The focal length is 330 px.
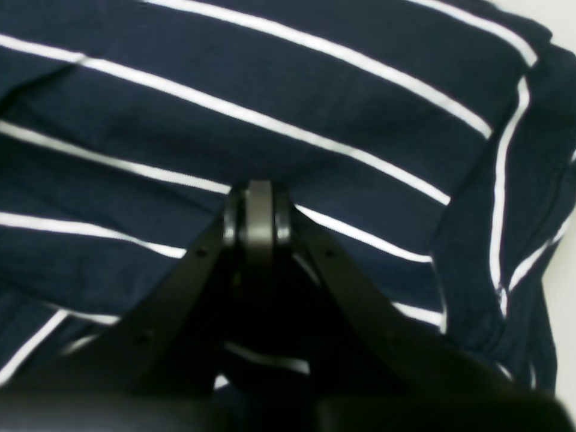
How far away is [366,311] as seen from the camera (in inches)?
2.55

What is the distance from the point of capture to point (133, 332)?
0.057m

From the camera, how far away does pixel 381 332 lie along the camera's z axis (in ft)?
0.197

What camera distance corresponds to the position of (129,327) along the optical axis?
58 mm

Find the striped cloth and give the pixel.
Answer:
(177,119)

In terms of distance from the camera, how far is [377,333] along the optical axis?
0.060 metres

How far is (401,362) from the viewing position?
2.13 inches

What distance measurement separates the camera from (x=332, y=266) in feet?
0.256

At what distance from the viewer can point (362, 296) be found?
69 millimetres
